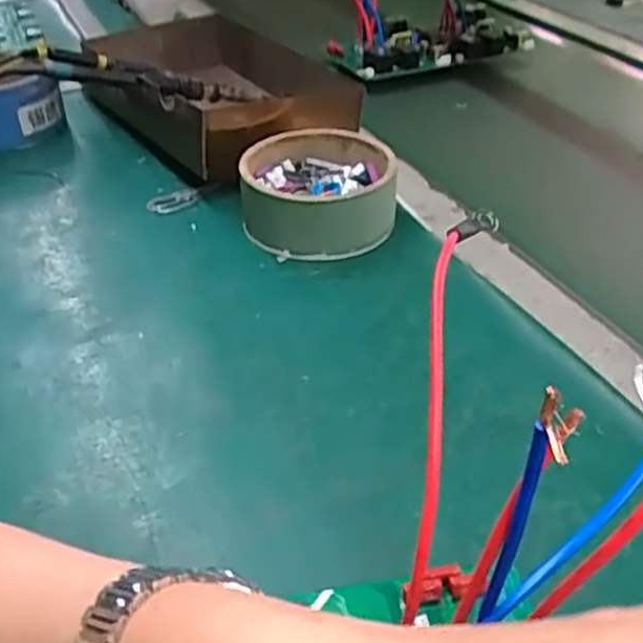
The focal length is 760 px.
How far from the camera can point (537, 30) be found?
3.089ft

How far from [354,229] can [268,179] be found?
0.100 m

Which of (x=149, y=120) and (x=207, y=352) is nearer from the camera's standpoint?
(x=207, y=352)

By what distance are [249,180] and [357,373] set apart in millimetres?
200

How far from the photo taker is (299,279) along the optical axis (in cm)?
55.7

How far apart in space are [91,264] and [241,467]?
0.771 feet

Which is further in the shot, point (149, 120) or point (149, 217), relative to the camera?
point (149, 120)

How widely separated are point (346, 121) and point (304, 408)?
1.084ft

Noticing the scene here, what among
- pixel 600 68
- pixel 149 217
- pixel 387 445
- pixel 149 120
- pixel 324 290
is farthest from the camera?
pixel 600 68

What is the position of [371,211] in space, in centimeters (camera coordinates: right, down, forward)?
(3.8, -8.3, 56.7)

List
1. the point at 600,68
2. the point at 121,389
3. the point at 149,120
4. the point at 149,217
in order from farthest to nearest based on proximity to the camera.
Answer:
the point at 600,68 → the point at 149,120 → the point at 149,217 → the point at 121,389

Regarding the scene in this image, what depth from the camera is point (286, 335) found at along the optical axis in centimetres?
50.5

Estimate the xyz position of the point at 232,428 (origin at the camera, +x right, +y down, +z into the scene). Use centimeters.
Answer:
(-5.1, 6.1, 43.3)

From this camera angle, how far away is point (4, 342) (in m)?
0.488

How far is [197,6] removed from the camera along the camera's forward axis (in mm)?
1032

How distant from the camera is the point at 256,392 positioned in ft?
1.518

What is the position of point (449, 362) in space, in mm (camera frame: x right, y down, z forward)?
(80, 26, 478)

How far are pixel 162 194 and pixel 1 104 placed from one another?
7.80 inches

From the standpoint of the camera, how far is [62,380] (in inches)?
18.46

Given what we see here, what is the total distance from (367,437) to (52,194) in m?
0.400

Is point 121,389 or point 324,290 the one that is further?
point 324,290

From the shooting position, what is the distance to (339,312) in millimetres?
526

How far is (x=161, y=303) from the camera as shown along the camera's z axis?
1.735 feet
